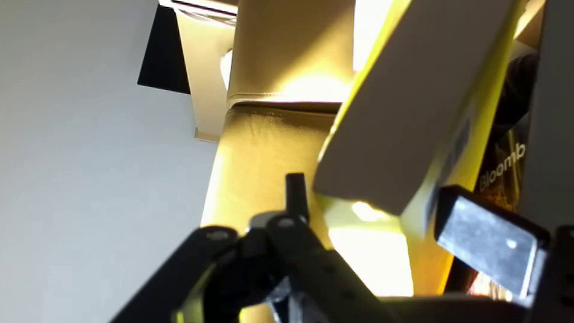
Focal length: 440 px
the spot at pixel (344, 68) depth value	0.51 m
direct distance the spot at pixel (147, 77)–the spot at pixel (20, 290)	1.15 m
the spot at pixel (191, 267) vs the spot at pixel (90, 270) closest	The spot at pixel (191, 267)
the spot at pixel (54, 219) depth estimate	2.10 m
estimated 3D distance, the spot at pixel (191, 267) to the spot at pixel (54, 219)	2.29 m
